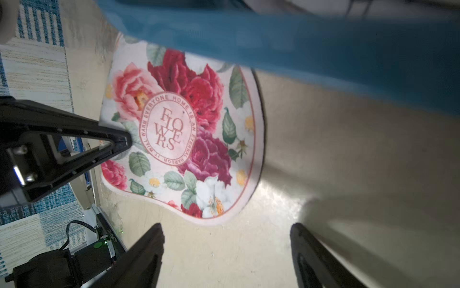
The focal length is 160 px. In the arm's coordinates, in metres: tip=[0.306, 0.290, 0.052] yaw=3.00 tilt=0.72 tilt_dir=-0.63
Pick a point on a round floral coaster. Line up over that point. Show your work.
Round floral coaster: at (184, 100)
Spot straight below the gripper: (256, 208)
Error right in the image ≈ -0.061 m
Error up in the image ≈ 0.076 m
Image right, in the arm's axes = (cos(yaw), sin(yaw)) = (cos(3.00), sin(3.00)) = (-0.990, 0.141)
Image up, in the arm's axes = (-sin(yaw), cos(yaw)) = (-0.141, -0.990)
Move = error right × image right + error up × image up = -0.061 × (-0.990, 0.141) + 0.076 × (-0.141, -0.990) = (0.050, -0.084) m
New position = tip + move = (0.306, 0.290) + (0.050, -0.084) = (0.356, 0.206) m
Distance to move = √(0.050² + (-0.084)²) = 0.098 m
Lined up before the move (within 0.02 m)? 0.098 ≥ 0.02, so no
